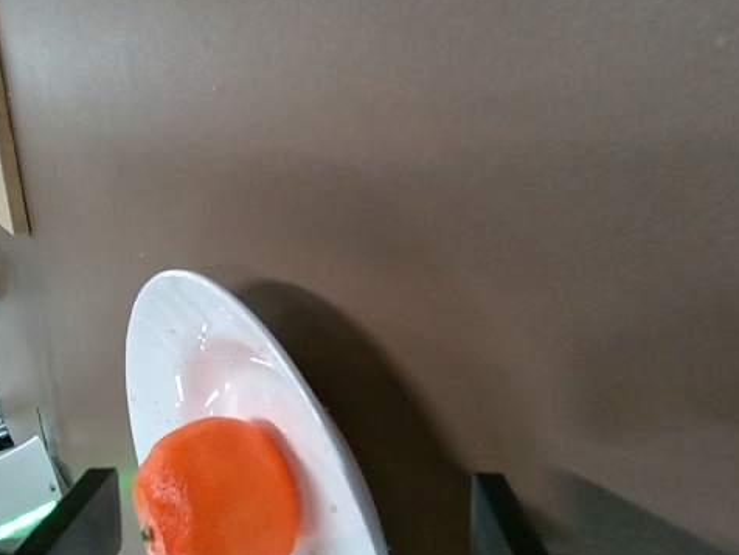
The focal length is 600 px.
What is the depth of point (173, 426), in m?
0.317
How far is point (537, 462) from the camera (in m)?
0.158
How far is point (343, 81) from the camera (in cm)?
19.0
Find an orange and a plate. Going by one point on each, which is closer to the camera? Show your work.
Orange: at (215, 488), depth ≈ 23.0 cm
Plate: at (204, 358), depth ≈ 28.2 cm
Comparison: 23.0 < 28.2
Closer to the camera: orange
